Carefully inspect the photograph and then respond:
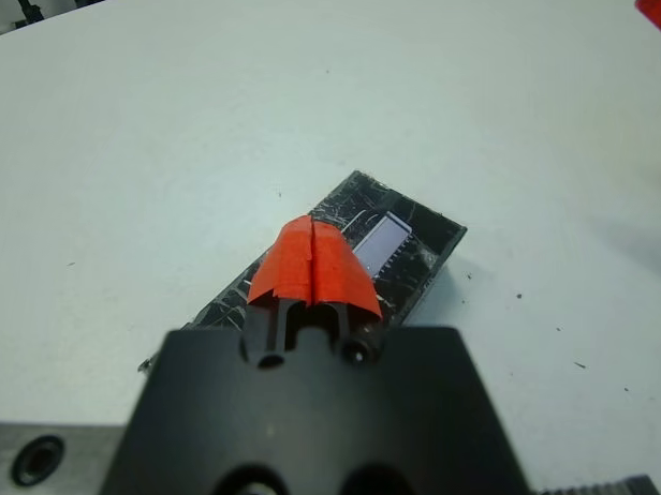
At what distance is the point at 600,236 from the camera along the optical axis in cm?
17.3

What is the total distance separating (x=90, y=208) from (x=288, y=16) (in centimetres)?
26.7

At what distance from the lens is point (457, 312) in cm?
14.5

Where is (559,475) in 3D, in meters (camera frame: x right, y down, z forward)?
(0.079, 0.079, 0.111)

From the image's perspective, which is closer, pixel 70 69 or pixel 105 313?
pixel 105 313

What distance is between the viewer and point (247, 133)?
208 mm

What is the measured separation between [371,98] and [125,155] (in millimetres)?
170

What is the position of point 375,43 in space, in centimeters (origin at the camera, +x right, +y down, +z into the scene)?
(3.9, -17.9, 29.0)

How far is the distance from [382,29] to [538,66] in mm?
138

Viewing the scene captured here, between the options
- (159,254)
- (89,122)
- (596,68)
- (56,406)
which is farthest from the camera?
(596,68)

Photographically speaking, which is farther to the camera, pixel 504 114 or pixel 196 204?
pixel 504 114

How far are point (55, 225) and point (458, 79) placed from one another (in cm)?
28.6

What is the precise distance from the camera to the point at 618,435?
11.9 cm

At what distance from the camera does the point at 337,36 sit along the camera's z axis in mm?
295

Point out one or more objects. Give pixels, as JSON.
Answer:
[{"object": "shiny see-through panel", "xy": [383, 244]}]

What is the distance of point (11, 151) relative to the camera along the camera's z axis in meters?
0.186

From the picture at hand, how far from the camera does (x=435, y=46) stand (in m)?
0.292

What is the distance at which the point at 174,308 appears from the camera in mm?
135
